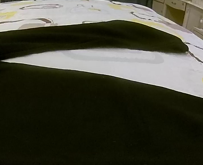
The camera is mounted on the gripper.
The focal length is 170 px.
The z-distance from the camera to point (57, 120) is 7 in.
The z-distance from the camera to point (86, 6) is 43 in.
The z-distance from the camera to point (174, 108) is 9 in.
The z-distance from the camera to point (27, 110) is 7 in.
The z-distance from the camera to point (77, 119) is 7 in.
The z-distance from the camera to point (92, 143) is 6 in.
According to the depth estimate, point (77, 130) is 7 in from the camera.
